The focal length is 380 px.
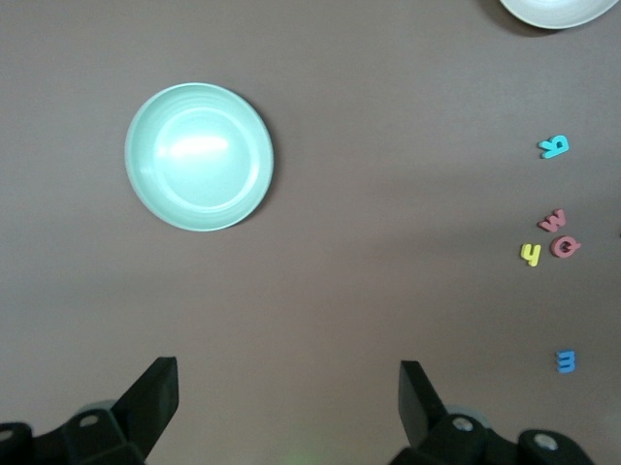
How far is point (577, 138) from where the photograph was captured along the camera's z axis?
1.744ft

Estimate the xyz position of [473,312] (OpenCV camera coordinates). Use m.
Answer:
(0.252, 0.119, 0.589)

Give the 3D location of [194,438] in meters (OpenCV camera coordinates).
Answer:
(-0.203, 0.345, 0.637)

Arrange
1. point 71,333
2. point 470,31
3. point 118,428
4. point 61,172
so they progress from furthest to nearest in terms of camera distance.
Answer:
point 71,333
point 61,172
point 470,31
point 118,428

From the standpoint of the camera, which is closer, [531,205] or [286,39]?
[286,39]

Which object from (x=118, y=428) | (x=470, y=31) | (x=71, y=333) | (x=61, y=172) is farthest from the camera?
(x=71, y=333)

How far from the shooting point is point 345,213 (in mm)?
554

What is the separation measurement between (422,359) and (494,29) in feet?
1.621

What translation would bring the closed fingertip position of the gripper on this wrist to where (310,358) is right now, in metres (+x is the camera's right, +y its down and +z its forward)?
(0.006, 0.135, 0.441)

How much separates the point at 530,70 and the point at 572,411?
0.553 m

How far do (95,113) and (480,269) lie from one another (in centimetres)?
60.6

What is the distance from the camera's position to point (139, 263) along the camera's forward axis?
0.570 metres

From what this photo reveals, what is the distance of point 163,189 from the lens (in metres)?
0.536

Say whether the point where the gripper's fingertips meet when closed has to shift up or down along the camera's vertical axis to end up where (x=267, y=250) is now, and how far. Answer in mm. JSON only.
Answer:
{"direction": "up", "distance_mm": 42}

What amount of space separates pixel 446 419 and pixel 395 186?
46.2cm

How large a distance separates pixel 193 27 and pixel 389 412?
2.148 ft

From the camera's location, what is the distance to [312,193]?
21.53 inches

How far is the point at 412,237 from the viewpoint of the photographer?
0.562 m

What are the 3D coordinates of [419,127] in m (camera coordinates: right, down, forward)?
(0.149, -0.154, 0.527)

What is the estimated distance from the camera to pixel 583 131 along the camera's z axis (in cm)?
53.0

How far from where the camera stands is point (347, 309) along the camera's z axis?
58.7 centimetres

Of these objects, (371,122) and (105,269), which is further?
(105,269)

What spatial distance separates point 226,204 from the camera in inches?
21.25

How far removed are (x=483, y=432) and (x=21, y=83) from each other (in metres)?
0.663

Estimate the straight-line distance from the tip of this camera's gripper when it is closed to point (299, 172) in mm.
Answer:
407

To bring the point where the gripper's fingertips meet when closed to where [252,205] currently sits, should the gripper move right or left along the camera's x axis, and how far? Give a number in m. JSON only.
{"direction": "left", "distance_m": 0.075}

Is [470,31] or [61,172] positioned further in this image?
[61,172]
